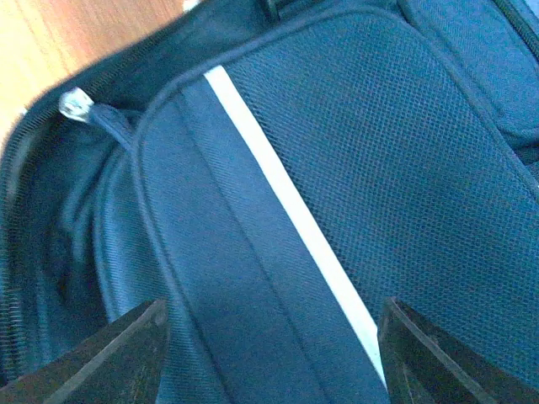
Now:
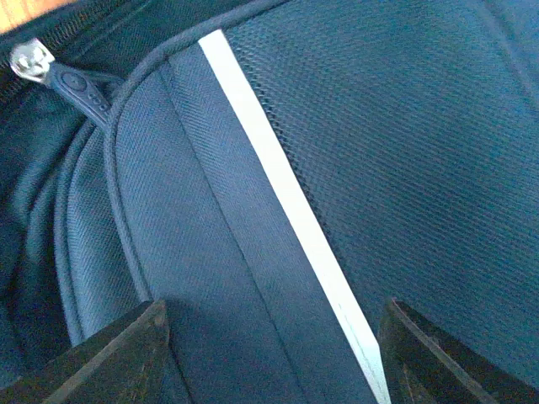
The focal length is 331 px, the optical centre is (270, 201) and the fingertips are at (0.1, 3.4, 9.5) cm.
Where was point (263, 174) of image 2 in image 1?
[264, 179]
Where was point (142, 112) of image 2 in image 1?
[162, 136]
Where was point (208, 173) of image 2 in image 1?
[219, 181]
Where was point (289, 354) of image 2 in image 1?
[299, 335]
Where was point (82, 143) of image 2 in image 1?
[116, 164]
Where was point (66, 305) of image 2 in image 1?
[105, 295]
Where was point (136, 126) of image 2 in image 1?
[158, 148]
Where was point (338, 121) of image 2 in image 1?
[321, 132]
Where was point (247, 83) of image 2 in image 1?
[245, 106]
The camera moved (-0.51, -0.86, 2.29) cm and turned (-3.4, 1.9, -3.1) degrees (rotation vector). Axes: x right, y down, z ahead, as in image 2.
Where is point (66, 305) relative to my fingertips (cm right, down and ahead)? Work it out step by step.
Match in image 1: (105, 295)
Lens distortion: small
Corrected for the turn = (105, 295) rotated by (3.4, -1.9, 3.1) degrees = (89, 266)
Disparity in y = 266 - 305 = -39 px
Pixels from centre = 266 - 201 = 65 px
Depth = (focal length * move down - pixels from centre * move ahead) / disparity = (331 * (-0.86) - 65 * 2.29) / (-39) = (-284.66 - 148.85) / (-39) = -433.51 / (-39) = 11.1 cm
Right of the camera = (x - centre x) * depth / focal length = (66 - 270) * 11.1 / 331 = -6.8 cm
Down from the camera = (y - centre y) * depth / focal length = (305 - 201) * 11.1 / 331 = 3.5 cm
From the fingertips = (right, down, depth) - fingertips = (-6.8, 3.5, 11.1) - (0.1, 3.4, 9.5) = (-6.9, 0.1, 1.6) cm
Is that point where the fingertips would close? no
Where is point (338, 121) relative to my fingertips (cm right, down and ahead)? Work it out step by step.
Match in image 1: (321, 132)
Lens distortion: small
Corrected for the turn = (321, 132) rotated by (3.4, -1.9, 3.1) degrees = (315, 114)
Disparity in x = 315 - 338 = -23 px
Pixels from centre = 315 - 270 = 45 px
Depth = (focal length * move right - pixels from centre * move ahead) / disparity = (331 * (-0.51) - 45 * 2.29) / (-23) = (-168.81 - 103.05) / (-23) = -271.86 / (-23) = 11.8 cm
Right of the camera = (x - centre x) * depth / focal length = (338 - 270) * 11.8 / 331 = 2.4 cm
Down from the camera = (y - centre y) * depth / focal length = (121 - 201) * 11.8 / 331 = -2.9 cm
From the fingertips = (right, down, depth) - fingertips = (2.4, -2.9, 11.8) - (0.1, 3.4, 9.5) = (2.3, -6.3, 2.3) cm
Is that point where the fingertips would close? no
